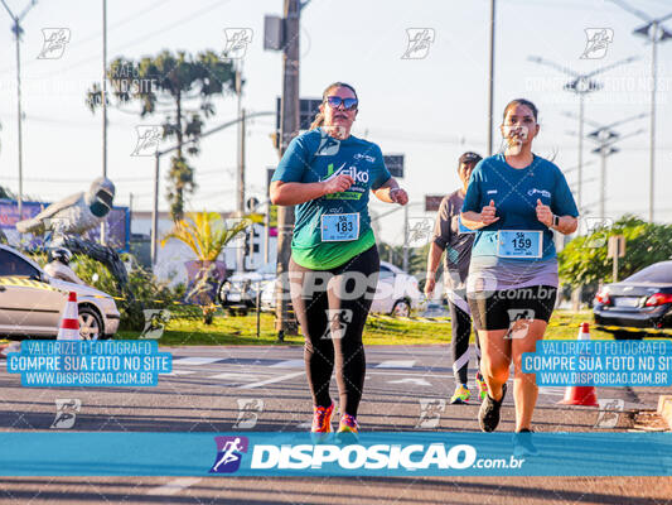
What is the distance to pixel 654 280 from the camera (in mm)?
10930

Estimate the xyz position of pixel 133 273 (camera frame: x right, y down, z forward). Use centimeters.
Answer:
(-395, 40, 1502)

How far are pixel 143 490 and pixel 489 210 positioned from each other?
2.27 meters

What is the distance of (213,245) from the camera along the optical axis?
54.3ft

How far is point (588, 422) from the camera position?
590 centimetres

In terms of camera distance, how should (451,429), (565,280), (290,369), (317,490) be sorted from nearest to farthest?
(317,490) < (451,429) < (290,369) < (565,280)

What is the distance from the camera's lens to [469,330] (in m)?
6.49

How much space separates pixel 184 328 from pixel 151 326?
1.06 m

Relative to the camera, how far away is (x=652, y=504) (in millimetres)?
3671

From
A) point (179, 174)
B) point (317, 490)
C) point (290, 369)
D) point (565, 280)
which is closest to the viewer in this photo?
point (317, 490)

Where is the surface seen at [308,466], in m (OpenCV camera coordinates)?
(-0.15, 1.14, 4.12)

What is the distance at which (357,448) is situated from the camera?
4.29 m

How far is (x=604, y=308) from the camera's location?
11.9 metres

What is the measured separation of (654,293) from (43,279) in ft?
28.1

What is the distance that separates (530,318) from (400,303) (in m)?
13.7

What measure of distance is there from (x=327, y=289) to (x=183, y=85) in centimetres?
604

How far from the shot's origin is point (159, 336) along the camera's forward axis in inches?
577

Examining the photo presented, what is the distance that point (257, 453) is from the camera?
428 cm

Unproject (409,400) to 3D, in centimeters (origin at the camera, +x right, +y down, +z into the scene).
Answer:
(65, 132, 686)

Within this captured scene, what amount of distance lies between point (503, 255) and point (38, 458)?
2756 millimetres

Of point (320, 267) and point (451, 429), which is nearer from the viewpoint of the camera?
point (320, 267)

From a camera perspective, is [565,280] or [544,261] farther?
[565,280]

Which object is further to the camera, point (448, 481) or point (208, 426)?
point (208, 426)
